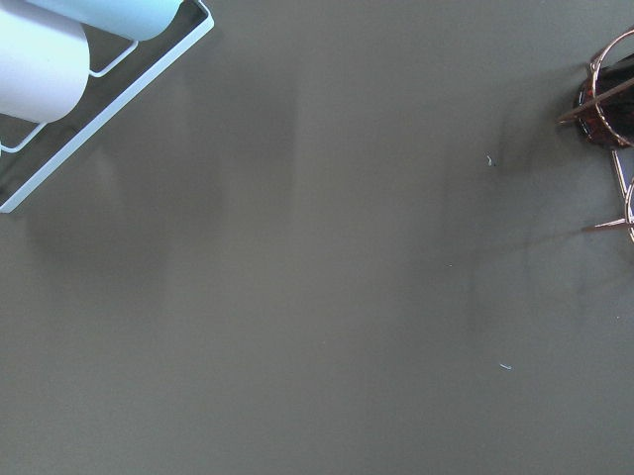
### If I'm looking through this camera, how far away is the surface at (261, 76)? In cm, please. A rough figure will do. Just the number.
37

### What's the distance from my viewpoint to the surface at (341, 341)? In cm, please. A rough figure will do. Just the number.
36

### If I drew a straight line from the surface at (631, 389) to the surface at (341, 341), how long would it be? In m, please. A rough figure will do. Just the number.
0.23

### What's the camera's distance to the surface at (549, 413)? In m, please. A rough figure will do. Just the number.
0.36

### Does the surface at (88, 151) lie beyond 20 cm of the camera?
yes

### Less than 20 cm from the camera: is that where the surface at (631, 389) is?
no

